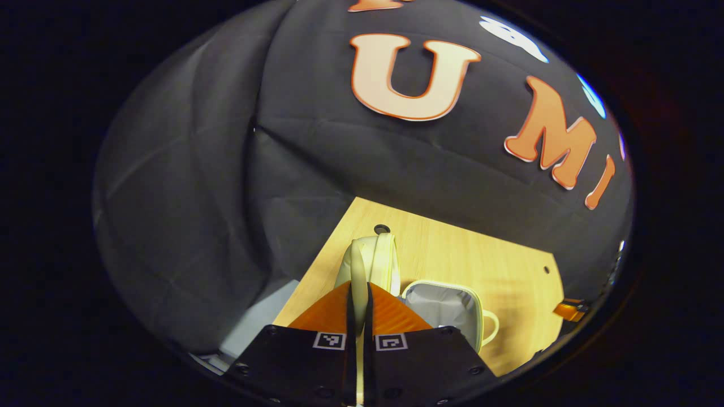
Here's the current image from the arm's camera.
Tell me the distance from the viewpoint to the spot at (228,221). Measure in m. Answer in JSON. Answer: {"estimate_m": 0.547}
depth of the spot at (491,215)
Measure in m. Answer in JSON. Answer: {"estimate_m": 0.558}
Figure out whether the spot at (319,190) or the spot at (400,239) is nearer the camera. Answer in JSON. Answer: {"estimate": "spot at (400,239)"}
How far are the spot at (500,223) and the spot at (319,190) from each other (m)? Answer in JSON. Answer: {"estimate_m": 0.772}
